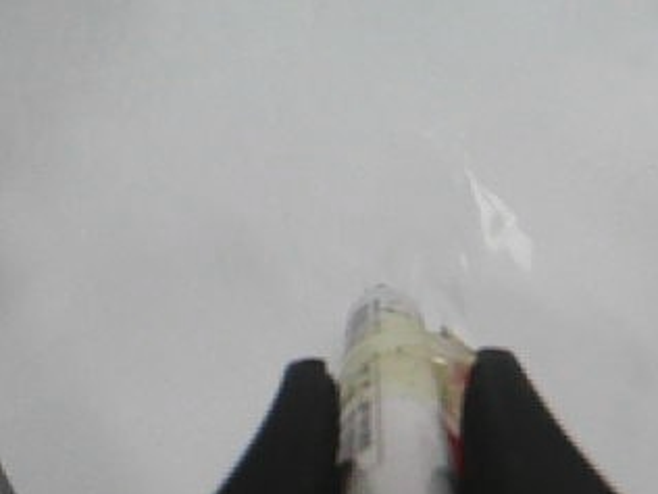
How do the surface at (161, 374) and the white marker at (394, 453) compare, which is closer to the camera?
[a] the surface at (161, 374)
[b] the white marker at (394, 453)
b
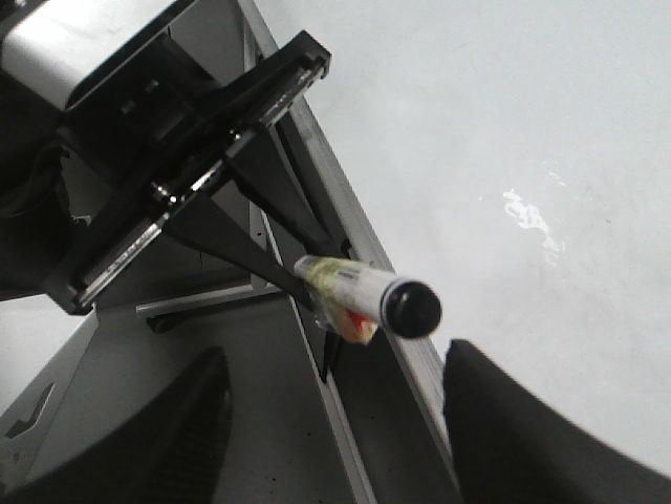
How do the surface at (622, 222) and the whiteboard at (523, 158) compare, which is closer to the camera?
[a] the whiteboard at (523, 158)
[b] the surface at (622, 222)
b
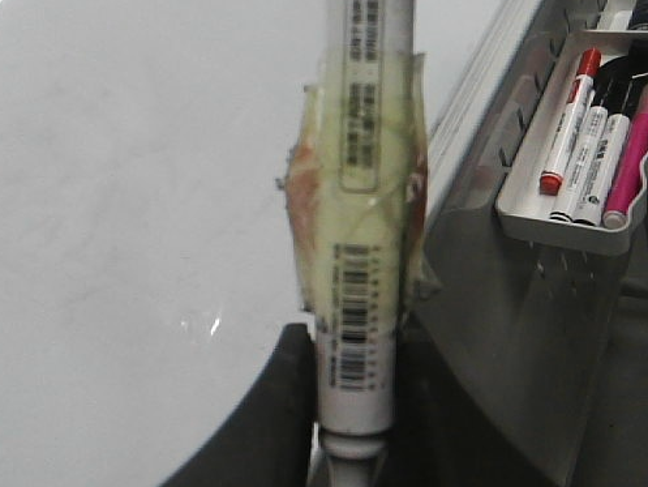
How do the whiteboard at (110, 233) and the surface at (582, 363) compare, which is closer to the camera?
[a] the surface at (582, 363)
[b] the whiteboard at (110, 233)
b
